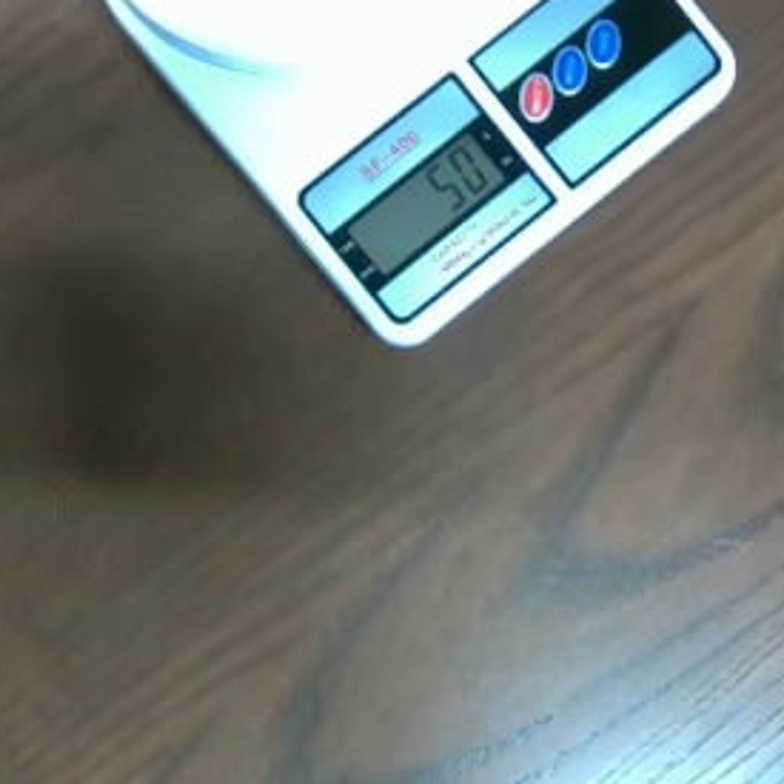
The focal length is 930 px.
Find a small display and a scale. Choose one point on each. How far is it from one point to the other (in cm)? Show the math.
Small display: pixel (457, 181), depth ~ 30.5 cm
Scale: pixel (437, 104), depth ~ 30.4 cm
Offset in the image plane ~ 2.6 cm
Depth offset = 30.5 - 30.4 = 0.1 cm
Straight-line distance = sqrt(offset in the image plane**2 + depth offset**2) = sqrt(2.6**2 + 0.1**2) = 2.6 cm
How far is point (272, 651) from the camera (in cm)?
31.0
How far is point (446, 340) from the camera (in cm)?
31.8
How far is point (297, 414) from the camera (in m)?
0.318
